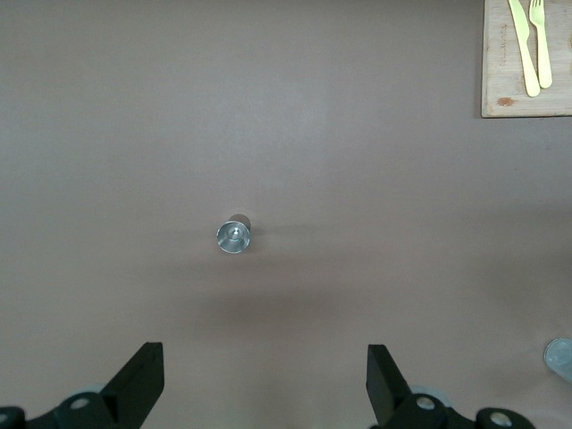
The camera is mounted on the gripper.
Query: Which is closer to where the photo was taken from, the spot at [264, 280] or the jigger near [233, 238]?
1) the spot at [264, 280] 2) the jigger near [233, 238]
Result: 2)
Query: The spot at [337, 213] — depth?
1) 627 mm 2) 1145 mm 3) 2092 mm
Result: 1)
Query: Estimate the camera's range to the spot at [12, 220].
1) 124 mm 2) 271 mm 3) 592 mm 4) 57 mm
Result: 3)
